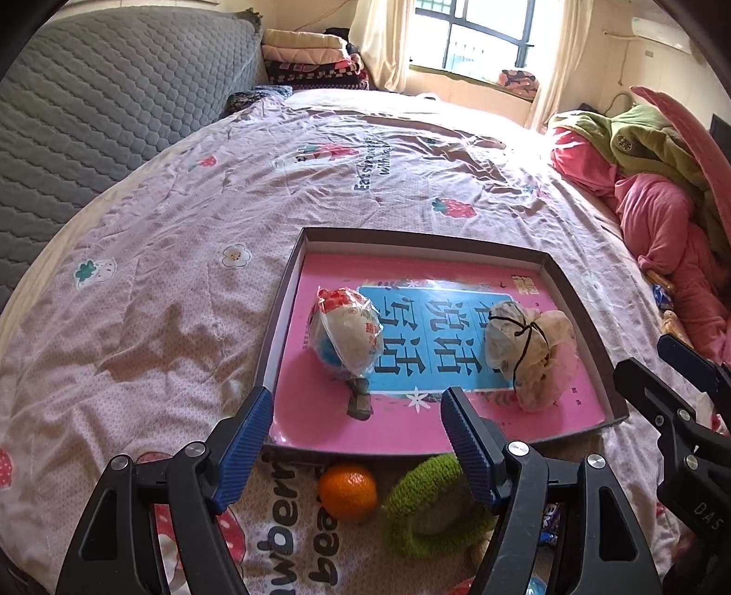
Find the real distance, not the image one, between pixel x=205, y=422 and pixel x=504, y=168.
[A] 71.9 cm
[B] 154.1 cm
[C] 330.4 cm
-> [A]
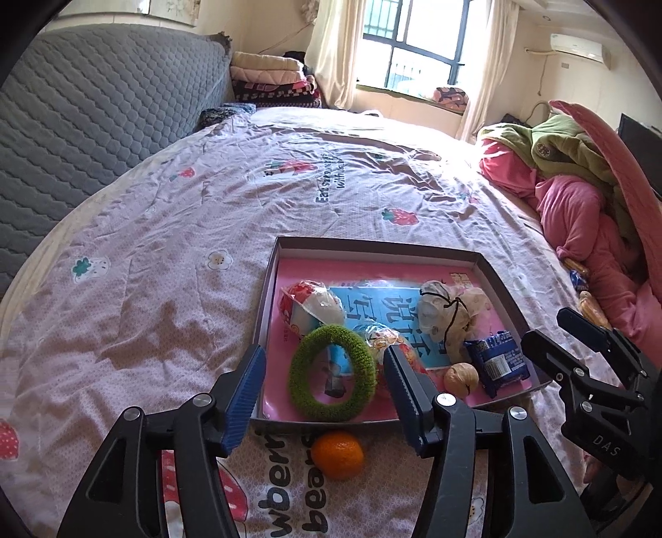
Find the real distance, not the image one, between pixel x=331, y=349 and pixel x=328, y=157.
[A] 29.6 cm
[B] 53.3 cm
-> [B]
